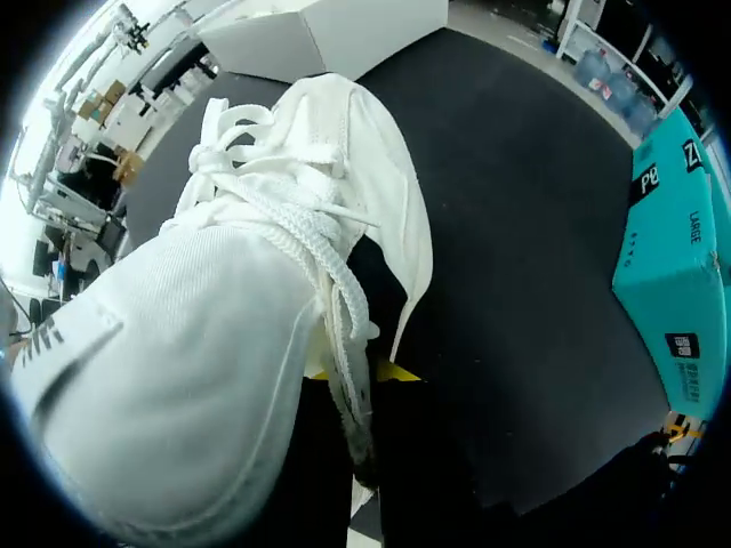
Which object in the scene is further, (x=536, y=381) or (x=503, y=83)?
(x=503, y=83)

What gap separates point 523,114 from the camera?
211 millimetres

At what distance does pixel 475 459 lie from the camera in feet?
0.530

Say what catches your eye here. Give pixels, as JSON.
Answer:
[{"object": "white shoe", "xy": [227, 307]}]

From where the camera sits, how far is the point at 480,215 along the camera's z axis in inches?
7.95

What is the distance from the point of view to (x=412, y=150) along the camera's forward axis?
0.735 ft

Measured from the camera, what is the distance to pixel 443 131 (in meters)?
0.222

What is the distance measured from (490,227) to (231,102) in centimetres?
45.6

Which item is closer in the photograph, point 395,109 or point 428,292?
point 428,292

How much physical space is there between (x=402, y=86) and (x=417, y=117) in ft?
0.214

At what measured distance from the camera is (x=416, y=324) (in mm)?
196

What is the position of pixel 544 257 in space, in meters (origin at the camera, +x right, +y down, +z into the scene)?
(0.167, -0.011, 0.184)

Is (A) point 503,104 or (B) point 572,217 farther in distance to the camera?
(A) point 503,104

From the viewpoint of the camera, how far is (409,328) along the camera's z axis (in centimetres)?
19.7

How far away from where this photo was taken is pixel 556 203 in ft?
0.620

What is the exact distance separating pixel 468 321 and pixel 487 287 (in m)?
0.034

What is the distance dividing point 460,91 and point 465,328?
0.281 meters

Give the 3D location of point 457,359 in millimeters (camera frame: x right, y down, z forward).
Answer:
(76, 76, 185)
